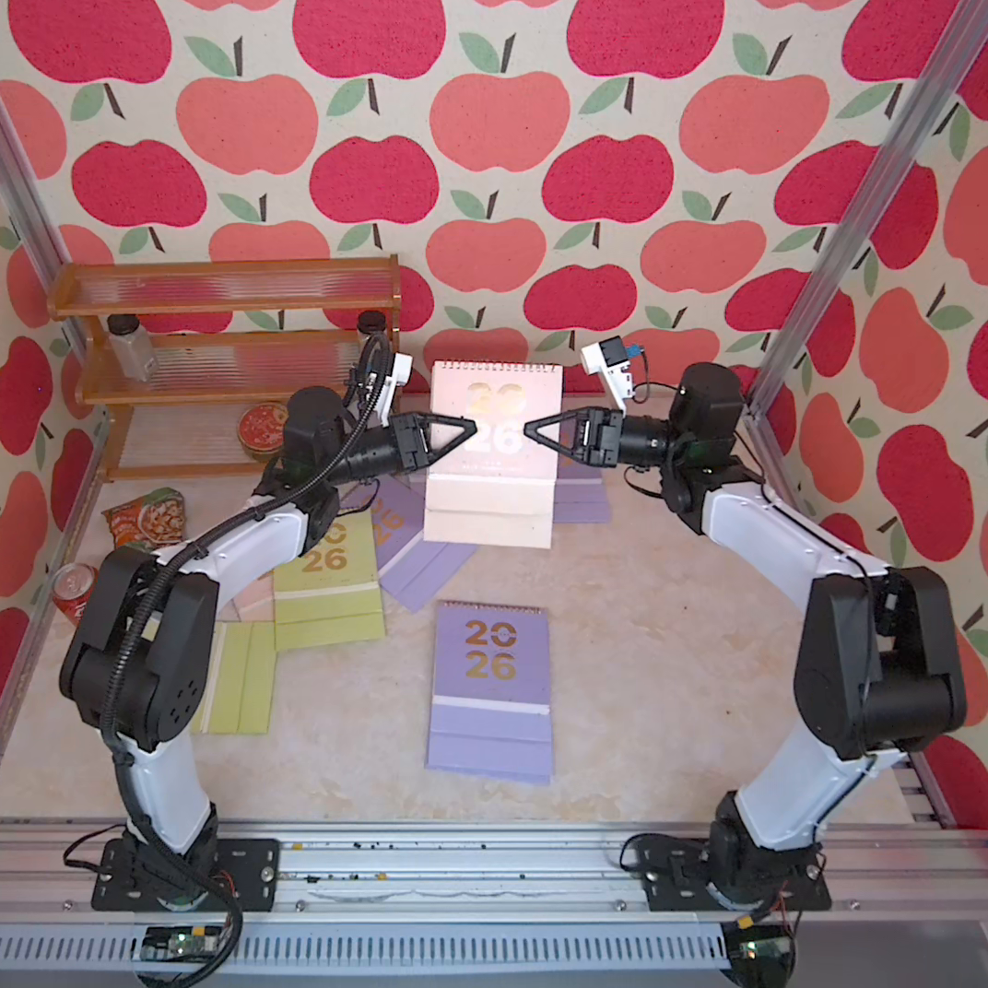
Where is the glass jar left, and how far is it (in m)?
(132, 341), 0.984 m
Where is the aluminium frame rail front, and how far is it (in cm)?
(525, 909), 74.4 cm
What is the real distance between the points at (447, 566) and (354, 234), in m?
0.523
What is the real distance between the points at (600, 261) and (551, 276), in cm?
7.8
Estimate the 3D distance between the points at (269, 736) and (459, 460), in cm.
42.7
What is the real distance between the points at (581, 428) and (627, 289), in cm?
45.0
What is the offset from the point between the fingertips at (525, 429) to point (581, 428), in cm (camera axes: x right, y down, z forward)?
5.8, 0.0, -2.5
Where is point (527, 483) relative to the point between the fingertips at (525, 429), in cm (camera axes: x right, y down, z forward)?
0.2, 6.4, -0.3
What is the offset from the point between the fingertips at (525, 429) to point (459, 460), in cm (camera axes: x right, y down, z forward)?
-7.9, 3.7, -0.5
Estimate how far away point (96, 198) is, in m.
0.975
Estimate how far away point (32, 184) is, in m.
0.953
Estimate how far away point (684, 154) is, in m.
0.946
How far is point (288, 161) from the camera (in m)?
0.945
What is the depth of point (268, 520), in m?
0.644
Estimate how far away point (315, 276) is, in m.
1.088
